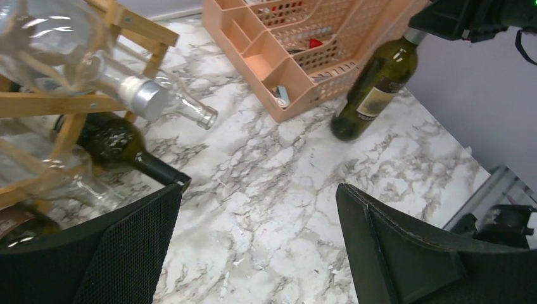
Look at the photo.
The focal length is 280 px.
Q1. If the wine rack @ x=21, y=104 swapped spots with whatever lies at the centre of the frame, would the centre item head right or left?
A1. left

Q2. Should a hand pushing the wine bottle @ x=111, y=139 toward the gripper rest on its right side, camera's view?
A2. no

